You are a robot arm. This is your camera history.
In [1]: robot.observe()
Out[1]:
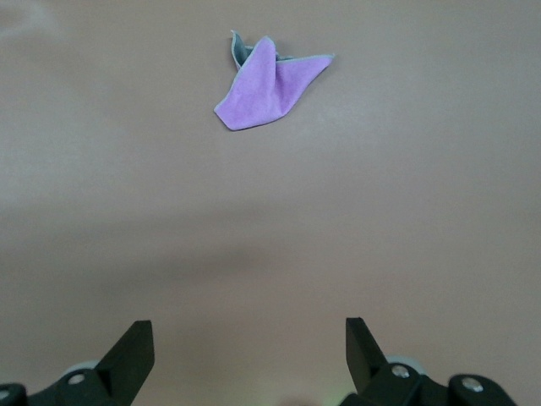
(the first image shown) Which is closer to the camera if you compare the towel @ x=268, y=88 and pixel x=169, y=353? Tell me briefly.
The towel @ x=268, y=88, it seems.
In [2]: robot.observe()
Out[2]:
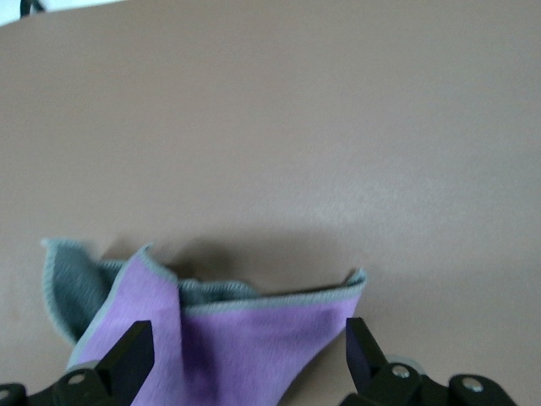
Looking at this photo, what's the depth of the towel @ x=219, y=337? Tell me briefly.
The depth is 7.7 inches.
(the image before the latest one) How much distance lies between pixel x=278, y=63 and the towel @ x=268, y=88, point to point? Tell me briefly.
Best guess: 1.9 inches.
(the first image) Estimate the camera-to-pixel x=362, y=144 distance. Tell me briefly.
The camera is 24.8 inches from pixel x=362, y=144.
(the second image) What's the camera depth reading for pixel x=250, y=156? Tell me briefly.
8.8 inches.
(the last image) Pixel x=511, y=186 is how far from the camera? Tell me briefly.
It's roughly 8.1 inches from the lens.
